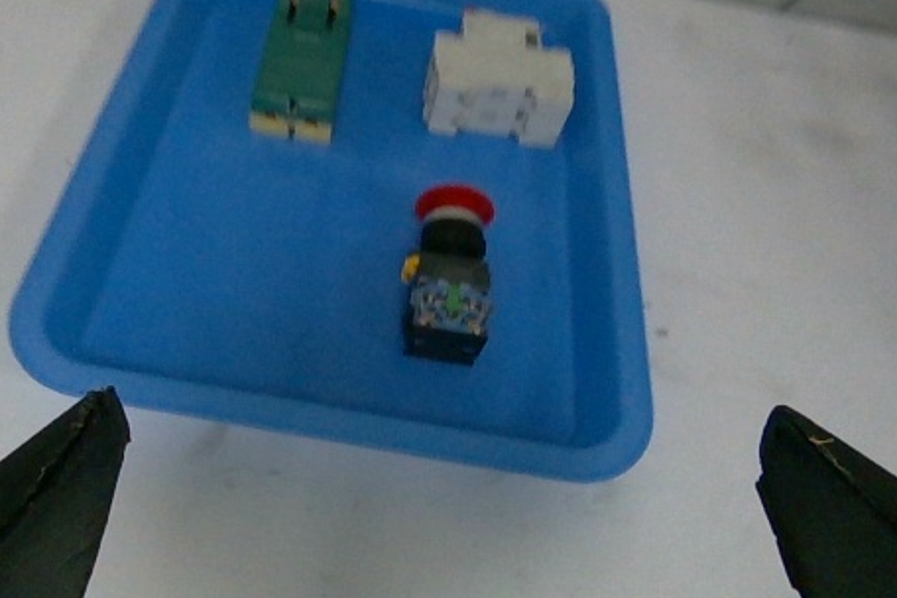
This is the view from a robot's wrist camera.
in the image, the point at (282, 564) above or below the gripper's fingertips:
Below.
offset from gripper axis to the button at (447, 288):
Right 0.03 meters, down 0.12 meters.
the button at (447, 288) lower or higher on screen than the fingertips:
Higher.
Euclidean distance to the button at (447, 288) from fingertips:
0.24 meters.
